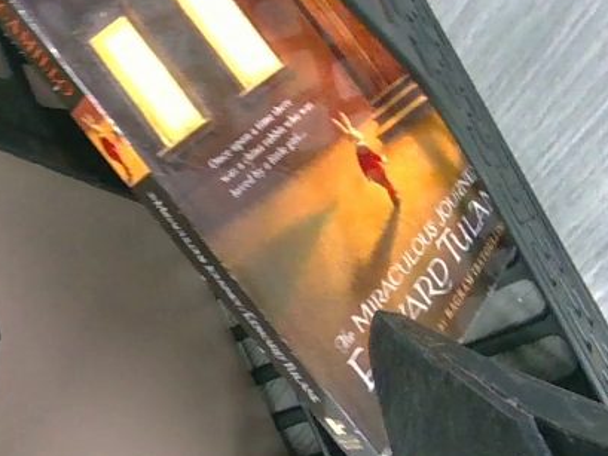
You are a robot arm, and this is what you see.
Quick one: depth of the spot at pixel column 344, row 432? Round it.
7in.

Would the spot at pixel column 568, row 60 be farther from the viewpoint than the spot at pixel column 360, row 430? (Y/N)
Y.

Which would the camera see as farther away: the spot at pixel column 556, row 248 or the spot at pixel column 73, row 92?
The spot at pixel column 556, row 248.

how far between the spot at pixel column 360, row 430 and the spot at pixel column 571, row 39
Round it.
7in.

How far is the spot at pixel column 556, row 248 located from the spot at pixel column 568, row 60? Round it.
3in.

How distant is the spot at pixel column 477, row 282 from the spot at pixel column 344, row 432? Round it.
3in.

